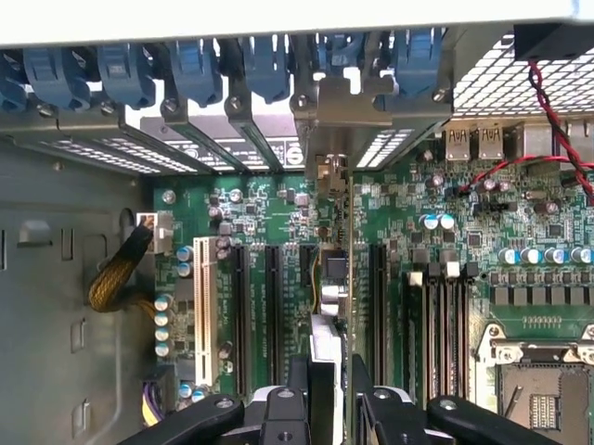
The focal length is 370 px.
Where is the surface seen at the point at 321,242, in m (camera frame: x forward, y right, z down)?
(0.220, 0.015, 0.009)

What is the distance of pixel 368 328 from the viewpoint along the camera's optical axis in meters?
0.218

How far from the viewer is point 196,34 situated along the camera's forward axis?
0.071 metres

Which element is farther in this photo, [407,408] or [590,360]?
[590,360]

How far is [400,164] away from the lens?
21.7 centimetres

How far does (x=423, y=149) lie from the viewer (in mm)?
213

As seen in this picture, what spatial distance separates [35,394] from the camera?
5.57 inches

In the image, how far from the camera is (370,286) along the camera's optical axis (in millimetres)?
215

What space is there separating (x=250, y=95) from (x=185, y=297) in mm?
147

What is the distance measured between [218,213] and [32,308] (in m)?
0.103

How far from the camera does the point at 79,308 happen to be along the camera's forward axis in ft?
0.553

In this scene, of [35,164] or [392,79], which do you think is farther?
[35,164]

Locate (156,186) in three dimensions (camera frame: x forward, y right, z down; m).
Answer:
(0.227, -0.087, -0.025)

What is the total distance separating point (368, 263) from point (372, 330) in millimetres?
40

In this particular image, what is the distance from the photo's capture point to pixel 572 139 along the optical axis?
0.600 feet

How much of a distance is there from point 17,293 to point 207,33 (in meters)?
0.124

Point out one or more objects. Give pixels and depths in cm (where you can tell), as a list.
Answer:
- gpu (337, 278)
- motherboard (278, 209): 22.2 cm

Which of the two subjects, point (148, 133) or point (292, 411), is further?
point (148, 133)
